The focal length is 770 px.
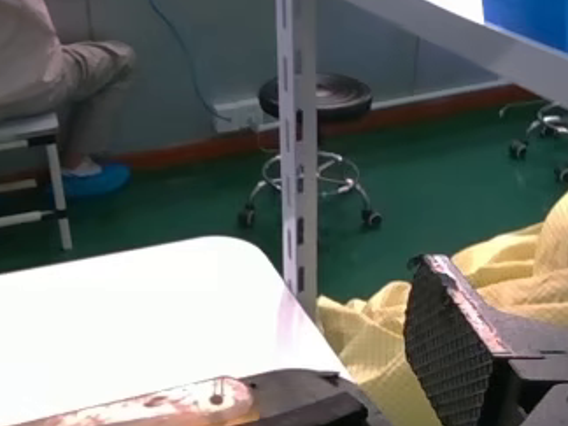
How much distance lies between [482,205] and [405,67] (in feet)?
2.384

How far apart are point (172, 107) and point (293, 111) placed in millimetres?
2110

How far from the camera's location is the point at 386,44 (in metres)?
2.950

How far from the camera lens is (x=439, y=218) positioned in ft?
8.135

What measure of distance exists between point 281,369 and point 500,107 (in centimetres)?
288.2

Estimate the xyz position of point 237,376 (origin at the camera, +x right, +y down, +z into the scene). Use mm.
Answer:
(-36, 122, 575)

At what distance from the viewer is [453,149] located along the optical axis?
9.612 feet

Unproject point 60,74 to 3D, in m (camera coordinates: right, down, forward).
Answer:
(-0.626, -0.391, 2.080)

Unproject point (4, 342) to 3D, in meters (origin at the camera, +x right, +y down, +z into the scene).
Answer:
(-0.227, 0.106, 0.591)

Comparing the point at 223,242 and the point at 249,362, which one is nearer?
the point at 249,362

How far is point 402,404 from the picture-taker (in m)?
0.590

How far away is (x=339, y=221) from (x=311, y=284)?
1734 millimetres

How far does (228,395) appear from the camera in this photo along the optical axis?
1.666 ft

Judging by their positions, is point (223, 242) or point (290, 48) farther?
point (223, 242)

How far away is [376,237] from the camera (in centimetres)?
236.8

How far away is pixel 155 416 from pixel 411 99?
273.7cm

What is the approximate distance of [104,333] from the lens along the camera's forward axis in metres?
0.608

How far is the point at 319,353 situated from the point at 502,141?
2532 mm

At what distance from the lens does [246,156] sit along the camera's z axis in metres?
2.830

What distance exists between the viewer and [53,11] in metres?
2.326
